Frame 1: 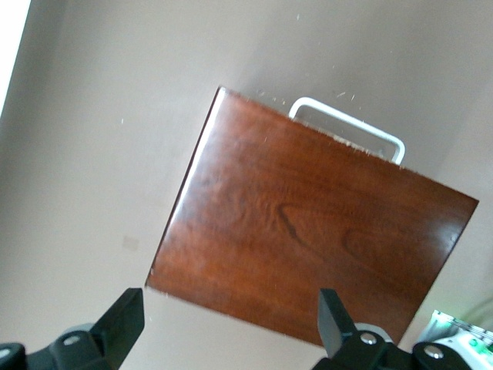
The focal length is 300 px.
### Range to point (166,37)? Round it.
50 centimeters

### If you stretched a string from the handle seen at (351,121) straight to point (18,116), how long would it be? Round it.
59 centimeters

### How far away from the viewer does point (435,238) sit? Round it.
37 centimeters

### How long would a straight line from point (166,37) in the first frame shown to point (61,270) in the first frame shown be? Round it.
48 centimeters

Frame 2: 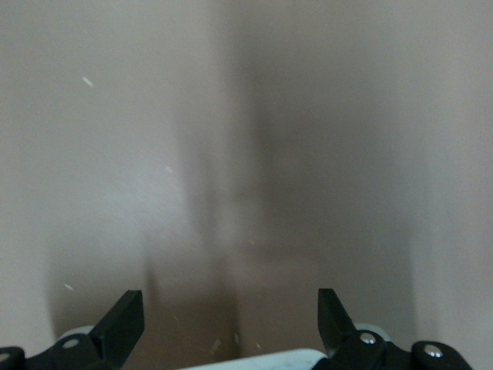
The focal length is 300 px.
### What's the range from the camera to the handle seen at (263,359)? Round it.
22 centimeters

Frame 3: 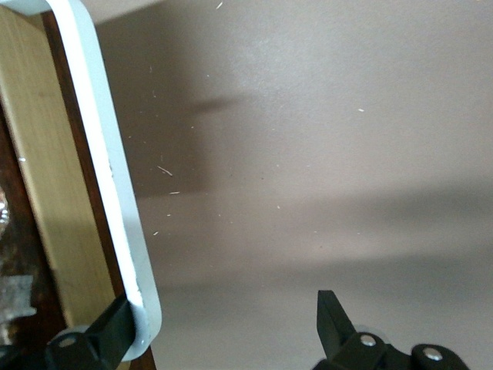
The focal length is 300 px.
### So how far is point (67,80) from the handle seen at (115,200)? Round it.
8 centimeters

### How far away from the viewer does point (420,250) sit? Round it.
24 centimeters

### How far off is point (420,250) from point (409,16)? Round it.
18 centimeters

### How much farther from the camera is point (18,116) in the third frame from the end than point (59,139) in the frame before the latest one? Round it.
26 centimeters

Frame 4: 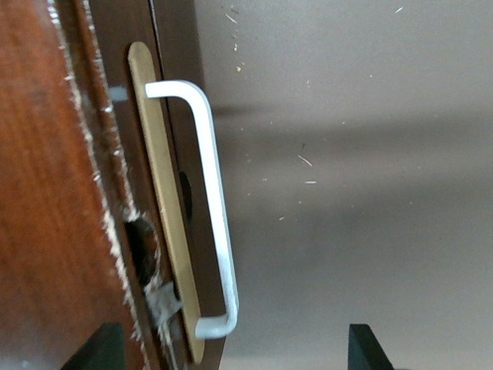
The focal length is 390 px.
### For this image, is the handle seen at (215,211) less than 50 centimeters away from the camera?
Yep

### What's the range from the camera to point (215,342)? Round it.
32 centimeters

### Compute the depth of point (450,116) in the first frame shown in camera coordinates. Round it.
55 centimeters

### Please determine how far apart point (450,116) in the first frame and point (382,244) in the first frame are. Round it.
34 centimeters

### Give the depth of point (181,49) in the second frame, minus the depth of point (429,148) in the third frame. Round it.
4 centimeters

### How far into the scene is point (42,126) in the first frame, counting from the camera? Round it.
53 centimeters

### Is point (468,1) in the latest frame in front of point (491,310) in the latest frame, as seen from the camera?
Yep

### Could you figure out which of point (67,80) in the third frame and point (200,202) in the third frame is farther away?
Point (200,202) in the third frame

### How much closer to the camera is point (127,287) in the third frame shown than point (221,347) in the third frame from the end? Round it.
17 centimeters

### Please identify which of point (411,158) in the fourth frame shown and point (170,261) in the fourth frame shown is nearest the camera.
Point (170,261) in the fourth frame shown

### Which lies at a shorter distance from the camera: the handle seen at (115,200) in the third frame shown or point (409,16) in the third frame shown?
The handle seen at (115,200) in the third frame shown

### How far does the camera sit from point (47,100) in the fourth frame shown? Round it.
16 centimeters

